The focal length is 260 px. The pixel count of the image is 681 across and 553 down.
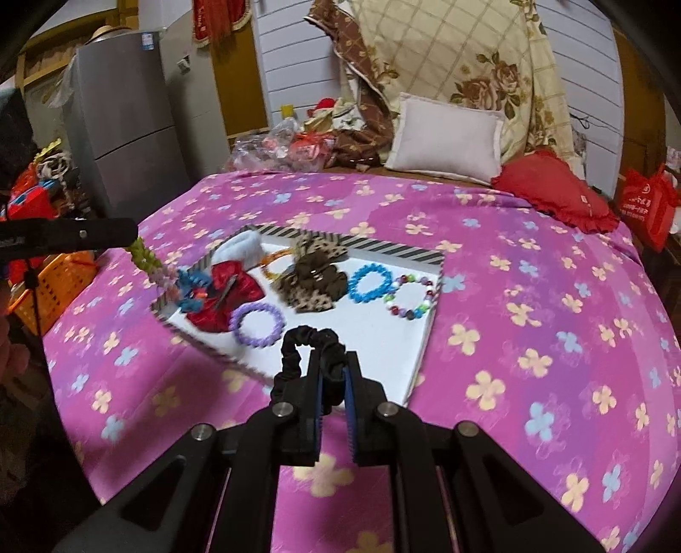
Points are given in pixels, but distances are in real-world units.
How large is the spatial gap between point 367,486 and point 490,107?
45.37 inches

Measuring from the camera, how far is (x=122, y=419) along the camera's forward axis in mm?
203

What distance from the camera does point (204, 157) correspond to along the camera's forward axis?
1.49 metres

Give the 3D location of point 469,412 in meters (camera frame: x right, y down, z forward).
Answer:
(0.124, 0.107, 0.187)

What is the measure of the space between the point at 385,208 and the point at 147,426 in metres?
0.50

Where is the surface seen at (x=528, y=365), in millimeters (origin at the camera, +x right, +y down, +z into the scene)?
(210, 78, 205)

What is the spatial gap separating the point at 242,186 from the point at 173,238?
31.1 centimetres

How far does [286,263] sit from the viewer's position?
386 millimetres

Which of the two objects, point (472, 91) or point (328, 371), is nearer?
point (328, 371)

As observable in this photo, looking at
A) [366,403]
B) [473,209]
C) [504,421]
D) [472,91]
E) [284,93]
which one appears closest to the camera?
[366,403]

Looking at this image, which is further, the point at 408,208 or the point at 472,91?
the point at 472,91

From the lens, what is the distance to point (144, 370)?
0.26 m

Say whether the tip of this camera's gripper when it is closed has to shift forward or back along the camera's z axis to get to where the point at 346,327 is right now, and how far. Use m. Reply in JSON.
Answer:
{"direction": "forward", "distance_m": 0.152}

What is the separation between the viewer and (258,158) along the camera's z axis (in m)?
0.88

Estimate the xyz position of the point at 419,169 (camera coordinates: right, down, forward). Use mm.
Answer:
(308, -412, 776)

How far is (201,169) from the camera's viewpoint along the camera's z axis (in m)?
1.56

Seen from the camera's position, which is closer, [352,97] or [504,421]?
[504,421]

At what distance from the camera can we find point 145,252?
5.55 inches

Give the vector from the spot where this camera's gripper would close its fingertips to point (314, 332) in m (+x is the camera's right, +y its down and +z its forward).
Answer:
(-0.009, -0.012, 0.025)

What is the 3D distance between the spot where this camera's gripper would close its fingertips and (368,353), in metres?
0.13

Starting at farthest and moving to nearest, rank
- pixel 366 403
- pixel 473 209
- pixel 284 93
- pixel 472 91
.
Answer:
pixel 284 93, pixel 472 91, pixel 473 209, pixel 366 403

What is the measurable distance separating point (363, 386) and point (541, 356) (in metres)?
0.25

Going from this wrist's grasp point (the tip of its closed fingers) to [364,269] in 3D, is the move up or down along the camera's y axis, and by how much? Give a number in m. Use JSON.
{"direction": "up", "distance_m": 0.065}

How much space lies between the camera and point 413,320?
0.901 ft

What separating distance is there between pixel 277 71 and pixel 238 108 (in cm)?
32.4

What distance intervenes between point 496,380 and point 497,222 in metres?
0.36

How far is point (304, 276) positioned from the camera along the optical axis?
309 millimetres
